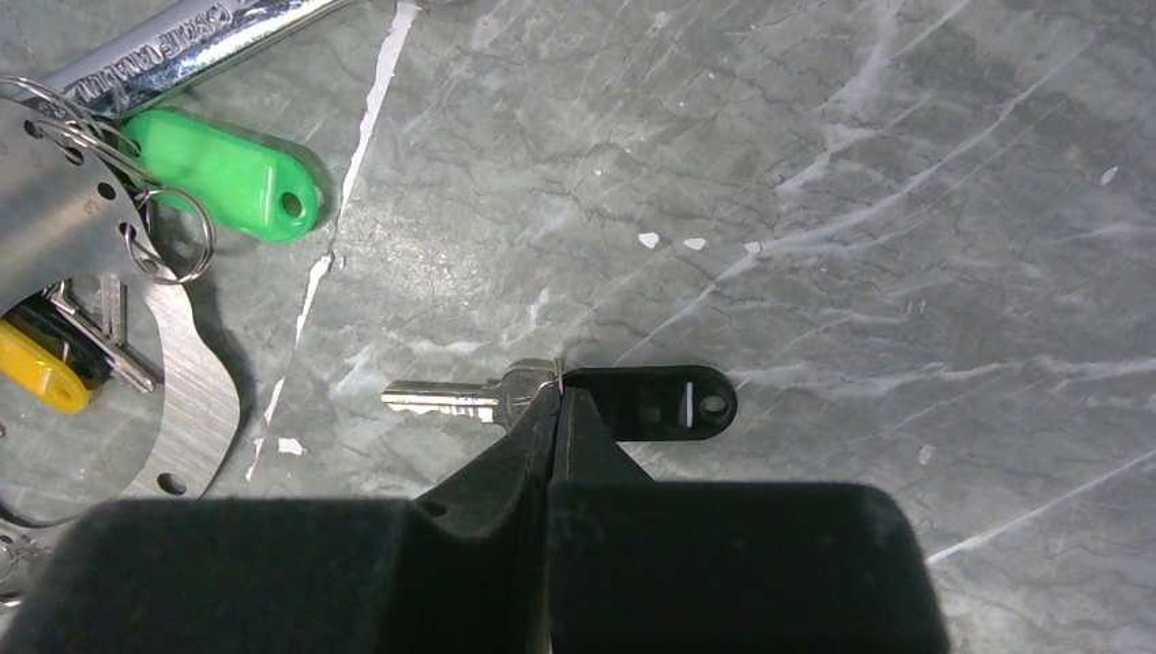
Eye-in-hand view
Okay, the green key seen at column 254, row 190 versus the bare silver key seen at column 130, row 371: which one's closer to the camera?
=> the green key
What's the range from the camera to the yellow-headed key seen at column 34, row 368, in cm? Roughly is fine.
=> roughly 16 centimetres
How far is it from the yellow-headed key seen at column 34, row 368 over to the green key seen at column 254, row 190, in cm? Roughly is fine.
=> roughly 9 centimetres
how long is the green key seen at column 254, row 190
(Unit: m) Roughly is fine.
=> roughly 0.04 metres
